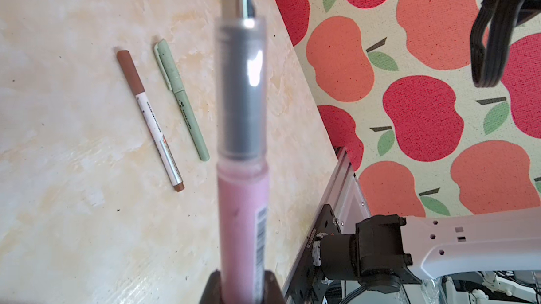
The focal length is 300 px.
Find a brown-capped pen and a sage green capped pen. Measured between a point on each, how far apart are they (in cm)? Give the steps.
Brown-capped pen: pixel (150, 126), depth: about 29.8 cm
Sage green capped pen: pixel (181, 103), depth: about 34.0 cm
Gap across the image: about 3.2 cm
Depth gap = 34.0 - 29.8 = 4.2 cm
Total distance = sqrt(gap across the image^2 + depth gap^2) = sqrt(3.2^2 + 4.2^2) = 5.3 cm
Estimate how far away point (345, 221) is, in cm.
62.1
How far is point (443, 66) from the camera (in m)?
0.589
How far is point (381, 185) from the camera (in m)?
0.734
